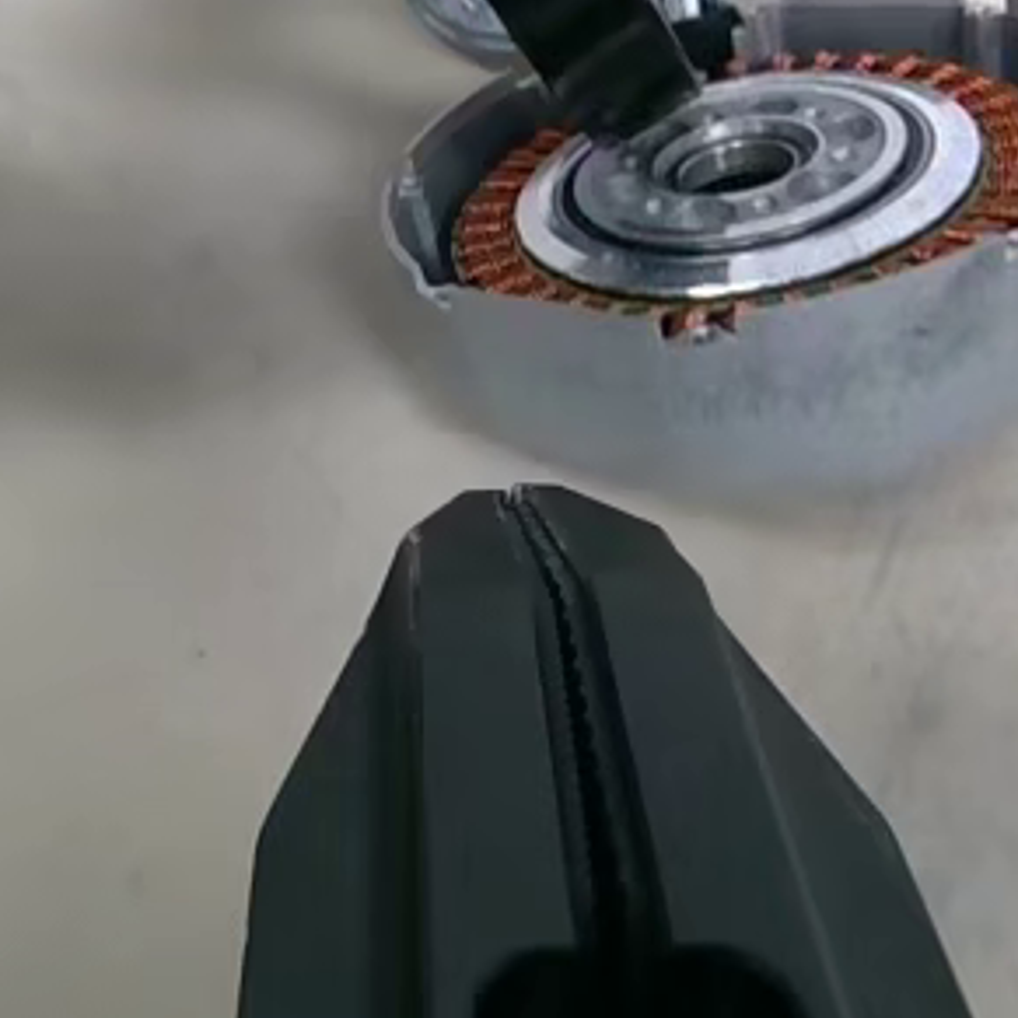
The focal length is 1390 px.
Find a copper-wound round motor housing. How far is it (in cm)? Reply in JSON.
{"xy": [799, 288], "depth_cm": 16.6}
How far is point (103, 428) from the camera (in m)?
0.202
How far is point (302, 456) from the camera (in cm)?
19.5
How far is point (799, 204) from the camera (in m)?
0.172
